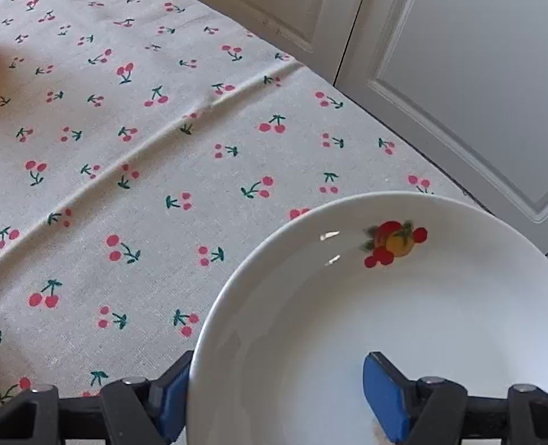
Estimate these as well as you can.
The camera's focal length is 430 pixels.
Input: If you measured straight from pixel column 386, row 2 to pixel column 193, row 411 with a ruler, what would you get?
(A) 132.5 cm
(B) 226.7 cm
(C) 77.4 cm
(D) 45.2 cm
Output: C
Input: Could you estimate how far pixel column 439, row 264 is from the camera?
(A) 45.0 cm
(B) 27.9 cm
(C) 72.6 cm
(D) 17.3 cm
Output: D
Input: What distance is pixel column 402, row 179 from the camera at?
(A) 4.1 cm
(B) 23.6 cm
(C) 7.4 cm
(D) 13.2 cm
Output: B
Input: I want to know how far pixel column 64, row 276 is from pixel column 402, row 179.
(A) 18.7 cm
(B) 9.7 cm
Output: A
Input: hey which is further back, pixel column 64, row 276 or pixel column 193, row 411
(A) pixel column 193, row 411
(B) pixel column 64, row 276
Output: B
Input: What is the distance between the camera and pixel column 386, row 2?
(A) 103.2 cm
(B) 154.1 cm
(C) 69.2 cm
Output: C
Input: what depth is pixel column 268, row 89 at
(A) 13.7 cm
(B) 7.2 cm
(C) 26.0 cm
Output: C
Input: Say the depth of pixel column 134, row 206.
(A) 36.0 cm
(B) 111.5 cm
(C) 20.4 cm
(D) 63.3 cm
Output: C
